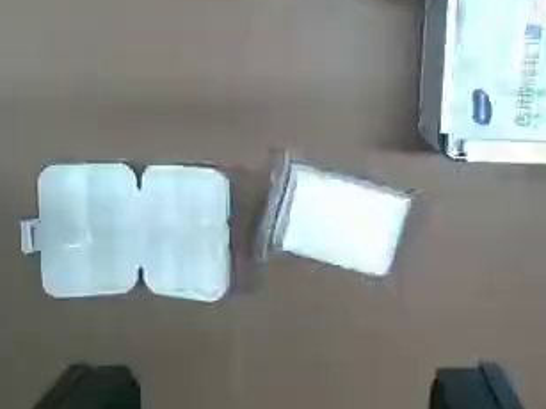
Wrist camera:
- how far away is pixel 463,136 from pixel 16,379
Answer in m.
- 0.442 metres
- how far away is pixel 139,287 from pixel 184,317
Answer in m.
- 0.046 metres
- how far away is pixel 525,148 from pixel 401,98
Answer in m.
- 0.136 metres
- What depth would a depth sensor at the camera report for pixel 16,379? Answer in m.
- 0.631 metres
- Checking: how far is pixel 525,148 from my camera right now? Answer in m.
- 0.444 metres
- what is distance of pixel 463,136 to the camera
Answer in m.
- 0.451 metres
